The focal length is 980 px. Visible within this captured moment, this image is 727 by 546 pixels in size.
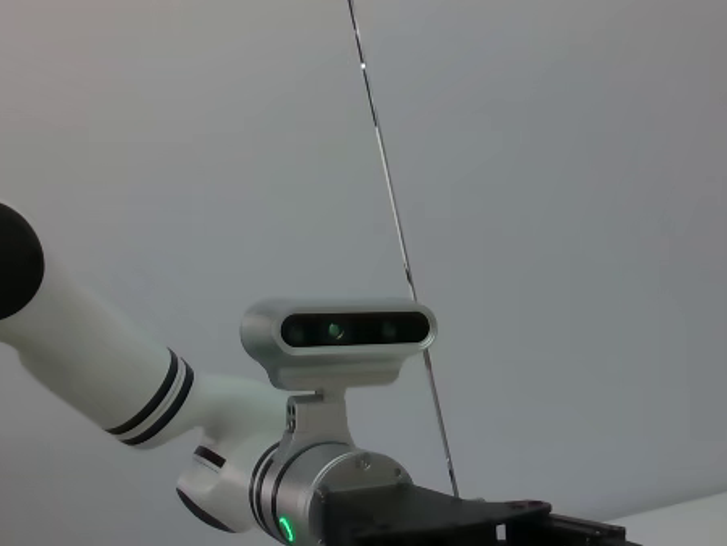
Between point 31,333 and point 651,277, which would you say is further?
point 651,277

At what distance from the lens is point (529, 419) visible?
883 mm

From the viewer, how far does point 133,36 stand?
0.865 meters

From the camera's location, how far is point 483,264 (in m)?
0.880

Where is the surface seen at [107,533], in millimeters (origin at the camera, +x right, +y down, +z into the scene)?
(-219, 224, 846)

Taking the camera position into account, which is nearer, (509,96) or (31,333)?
(31,333)

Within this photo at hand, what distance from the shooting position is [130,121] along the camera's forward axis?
86.3 cm

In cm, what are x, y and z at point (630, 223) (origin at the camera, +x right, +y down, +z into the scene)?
(24.3, -4.5, 88.5)

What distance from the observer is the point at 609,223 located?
88.4cm

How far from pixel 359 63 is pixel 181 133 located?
0.167 m

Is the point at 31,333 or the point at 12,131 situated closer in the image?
the point at 31,333

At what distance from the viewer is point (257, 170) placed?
0.869 metres

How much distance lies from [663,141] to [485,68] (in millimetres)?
175

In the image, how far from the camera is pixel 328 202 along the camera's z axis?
87.3 centimetres

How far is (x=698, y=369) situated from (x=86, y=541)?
56.5 cm

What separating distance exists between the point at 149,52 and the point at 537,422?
473 millimetres

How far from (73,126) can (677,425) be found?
0.600 meters

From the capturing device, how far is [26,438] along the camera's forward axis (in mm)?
843

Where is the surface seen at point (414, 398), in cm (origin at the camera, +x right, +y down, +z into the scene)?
(4.6, 11.3, 87.7)

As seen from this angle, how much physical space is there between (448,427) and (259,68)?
36.0 cm

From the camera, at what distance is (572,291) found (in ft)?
2.899
